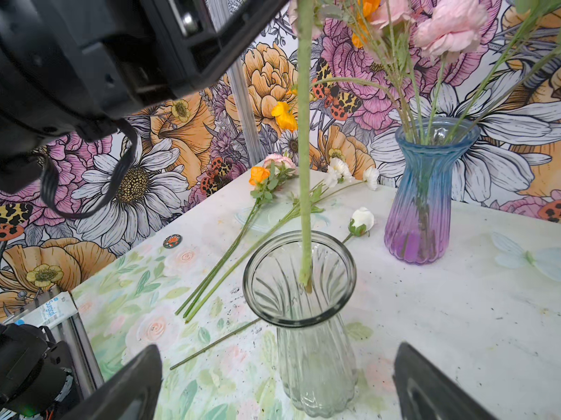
Input: Give me the in-plane correction for aiming the gripper at the thick green stem located at (306,15). Use centimeters.
Output: Correction is 1.6 centimeters right and 12.0 centimeters up.
Input: How much does the wrist need to advance for the fingertips to be even with the thick green stem located at (306,15)? Use centimeters.
Output: It's 7.9 centimeters.
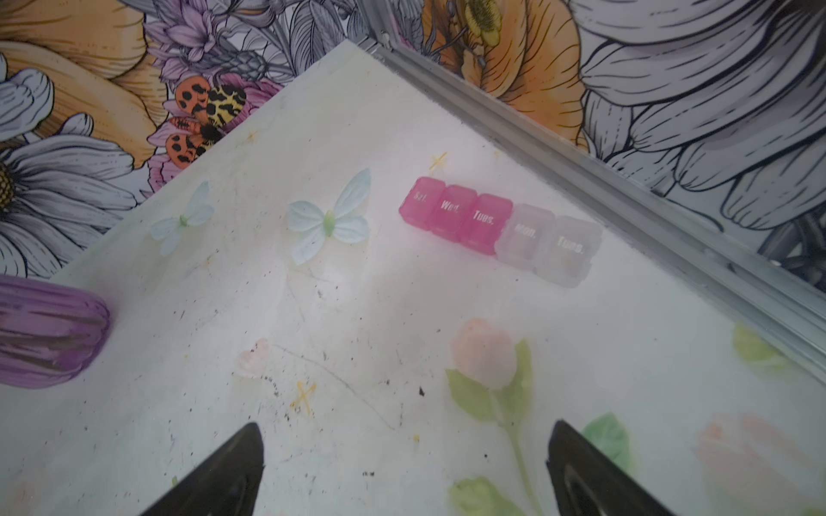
Input: How much does the wrist need to advance for the fingertips to be even with the thick green stem? Use centimeters.
Output: It's 5.3 centimeters.
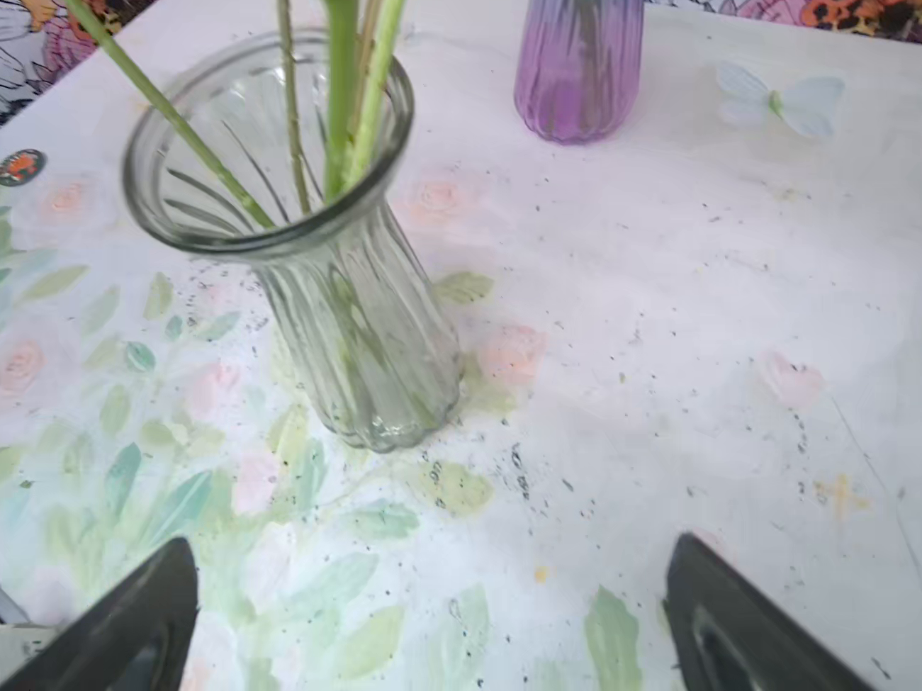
Input: How much does the wrist need to advance for the fingertips to be even with the thick green stem located at (394,4)? Use centimeters.
Output: It's 11.0 centimeters.
